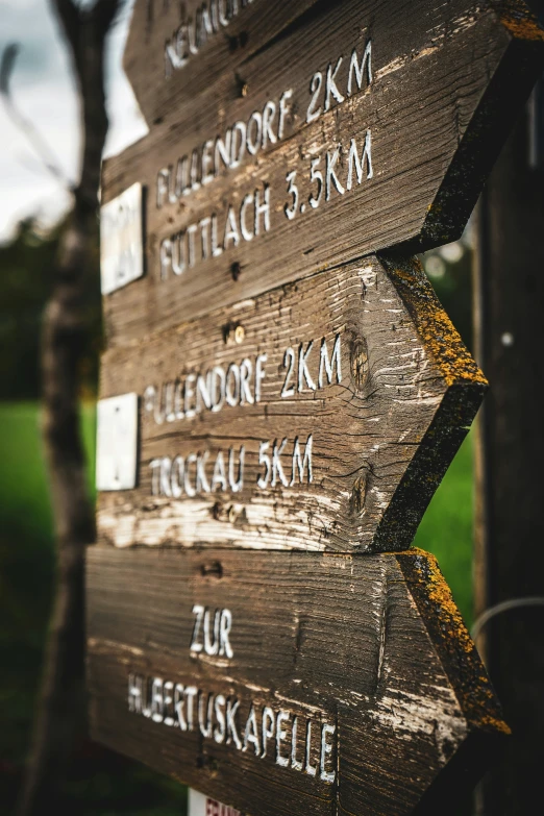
More than 14 inches wide: is that true of the weathered wood plank at pixel (295,399)?
(A) No (B) Yes
-> (A)
Actual length of the small white plaque at pixel (121,240), please.
(A) 1.7 inches (B) 3.7 inches (C) 0.8 inches
-> (B)
how long is the knot in wood at pixel (360,364) actually, not in the image
(A) 6.0 inches (B) 1.3 inches (C) 2.7 inches
-> (B)
Guess how far the knot in wood at pixel (360,364) is from the lens.
(A) 27.8 inches (B) 19.8 inches
-> (A)
How do the small white plaque at pixel (121,240) and the weathered wood plank at pixel (295,399) compare, which is closer to the camera?
(A) the small white plaque (B) the weathered wood plank
-> (B)
